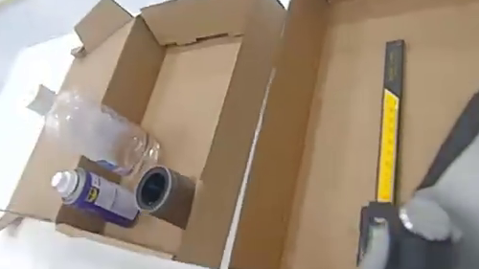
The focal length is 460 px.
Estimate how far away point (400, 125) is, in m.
0.389
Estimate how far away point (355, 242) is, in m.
0.370
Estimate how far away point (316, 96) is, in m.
0.463
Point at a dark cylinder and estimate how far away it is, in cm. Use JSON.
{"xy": [163, 192], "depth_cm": 48.2}
